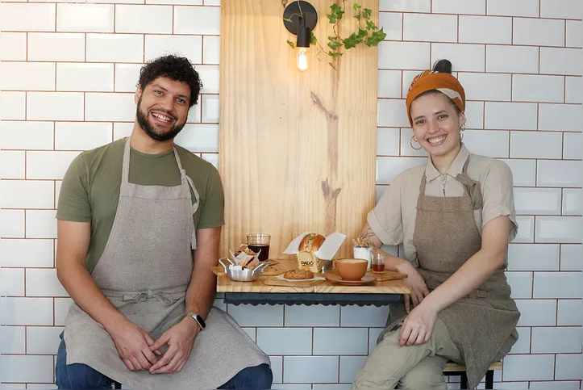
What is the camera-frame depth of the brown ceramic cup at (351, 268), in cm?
212.1
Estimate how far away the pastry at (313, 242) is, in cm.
232.2
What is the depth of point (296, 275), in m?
2.15
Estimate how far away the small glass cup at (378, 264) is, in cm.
232.0
